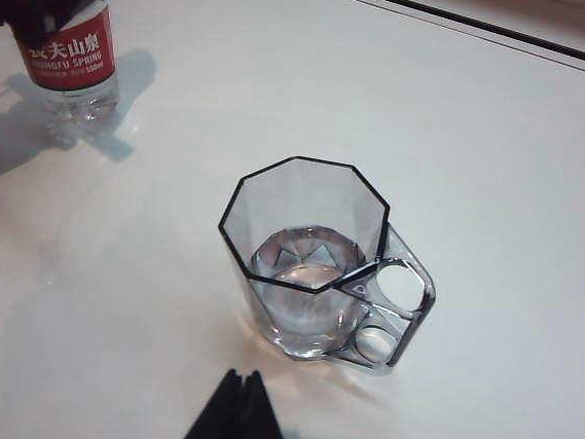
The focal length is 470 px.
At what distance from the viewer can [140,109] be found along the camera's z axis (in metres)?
0.422

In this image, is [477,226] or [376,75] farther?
[376,75]

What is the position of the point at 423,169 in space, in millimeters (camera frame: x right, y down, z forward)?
(105, -41, 376)

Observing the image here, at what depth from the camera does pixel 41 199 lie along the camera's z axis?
14.07 inches

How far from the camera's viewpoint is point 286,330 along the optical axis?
0.804ft

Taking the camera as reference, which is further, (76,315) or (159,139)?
(159,139)

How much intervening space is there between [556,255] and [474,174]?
0.085m

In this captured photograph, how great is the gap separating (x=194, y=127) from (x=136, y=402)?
230 millimetres

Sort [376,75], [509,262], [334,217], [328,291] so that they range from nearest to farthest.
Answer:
[328,291] < [334,217] < [509,262] < [376,75]

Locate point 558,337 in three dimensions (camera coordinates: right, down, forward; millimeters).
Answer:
(163, 72, 290)

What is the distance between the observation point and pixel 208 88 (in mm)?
440

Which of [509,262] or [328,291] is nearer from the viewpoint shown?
[328,291]

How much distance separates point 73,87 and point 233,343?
0.717ft

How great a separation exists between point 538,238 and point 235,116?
26.1 cm

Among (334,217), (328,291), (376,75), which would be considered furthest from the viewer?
(376,75)

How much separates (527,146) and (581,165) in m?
0.043

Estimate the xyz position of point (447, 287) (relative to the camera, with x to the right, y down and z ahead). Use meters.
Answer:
(0.102, 0.045, 0.310)

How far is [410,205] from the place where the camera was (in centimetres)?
35.3

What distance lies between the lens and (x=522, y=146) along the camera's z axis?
0.395 m

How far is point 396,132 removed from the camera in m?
0.402

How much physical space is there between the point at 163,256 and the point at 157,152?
0.104 meters

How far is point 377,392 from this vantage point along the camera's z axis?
0.270m

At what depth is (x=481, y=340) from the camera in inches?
11.37
